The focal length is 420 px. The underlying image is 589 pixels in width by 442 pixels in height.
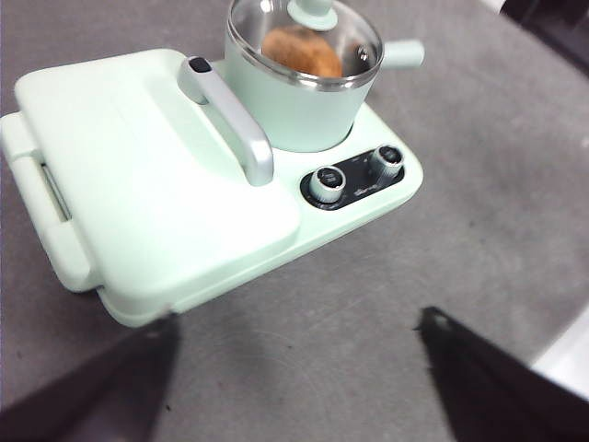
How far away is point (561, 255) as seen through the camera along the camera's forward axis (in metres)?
0.527

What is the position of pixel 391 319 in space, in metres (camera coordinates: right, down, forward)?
(0.090, 0.099, 0.421)

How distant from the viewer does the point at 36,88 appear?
36.7cm

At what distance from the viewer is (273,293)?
1.335 ft

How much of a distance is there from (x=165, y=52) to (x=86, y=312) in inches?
10.63

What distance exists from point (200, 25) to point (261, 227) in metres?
0.422

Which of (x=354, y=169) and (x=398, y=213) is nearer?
(x=354, y=169)

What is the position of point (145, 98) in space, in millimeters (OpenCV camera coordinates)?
(-145, -114, 391)

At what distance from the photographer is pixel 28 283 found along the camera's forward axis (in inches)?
14.13

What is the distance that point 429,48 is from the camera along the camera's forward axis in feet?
2.431

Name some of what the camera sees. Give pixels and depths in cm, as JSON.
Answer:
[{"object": "potato", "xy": [301, 51], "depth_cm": 41.0}]

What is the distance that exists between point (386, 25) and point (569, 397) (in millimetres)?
784

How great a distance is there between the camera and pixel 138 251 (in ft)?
1.000

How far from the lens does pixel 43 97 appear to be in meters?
0.364

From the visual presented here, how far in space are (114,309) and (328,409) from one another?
0.632 feet

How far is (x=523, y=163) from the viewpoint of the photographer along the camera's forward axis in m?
0.616

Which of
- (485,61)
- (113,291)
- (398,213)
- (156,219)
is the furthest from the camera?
(485,61)
